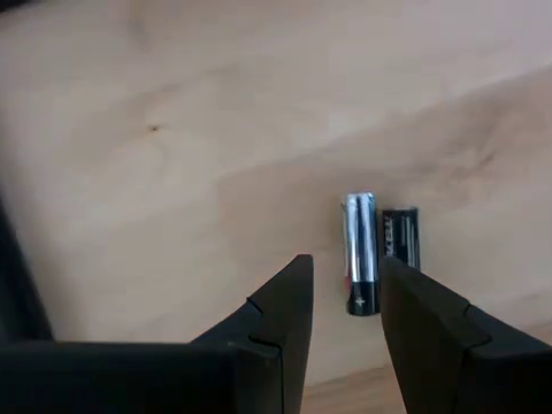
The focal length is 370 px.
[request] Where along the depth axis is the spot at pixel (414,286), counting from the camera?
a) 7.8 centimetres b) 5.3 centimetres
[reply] a
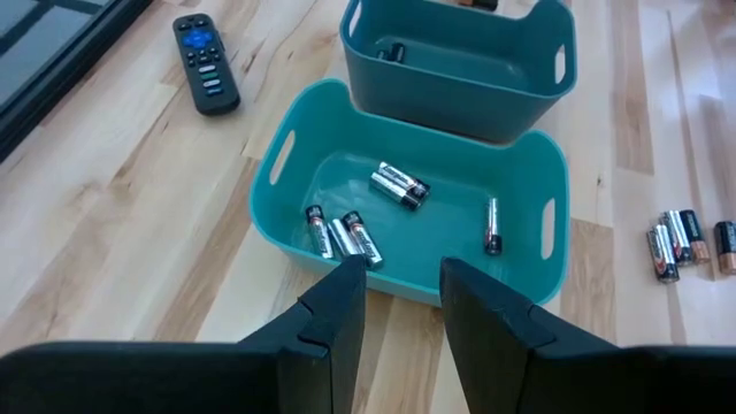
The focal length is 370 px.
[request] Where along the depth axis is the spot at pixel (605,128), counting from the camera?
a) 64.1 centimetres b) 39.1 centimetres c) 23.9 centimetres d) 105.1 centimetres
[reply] b
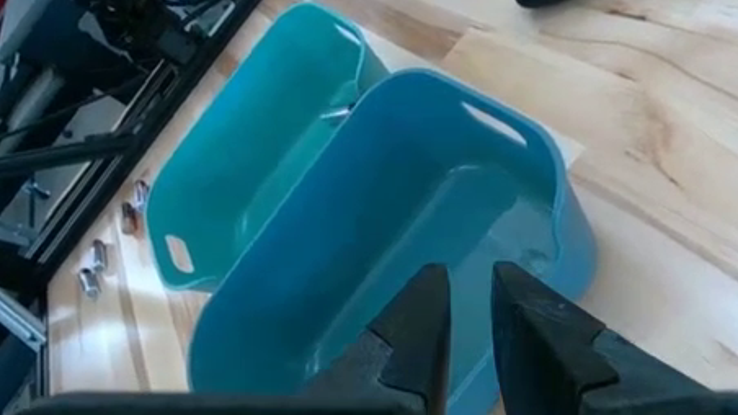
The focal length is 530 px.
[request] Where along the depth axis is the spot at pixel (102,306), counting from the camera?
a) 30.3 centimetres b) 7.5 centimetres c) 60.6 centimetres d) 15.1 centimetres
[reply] c
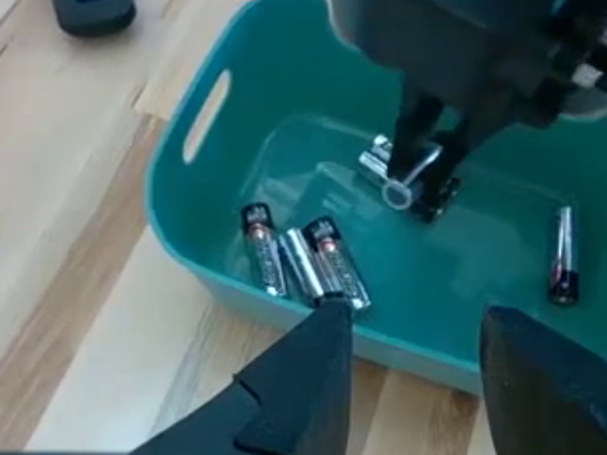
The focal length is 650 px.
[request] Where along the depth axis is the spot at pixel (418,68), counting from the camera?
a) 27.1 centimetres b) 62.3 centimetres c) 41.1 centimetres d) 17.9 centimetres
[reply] d
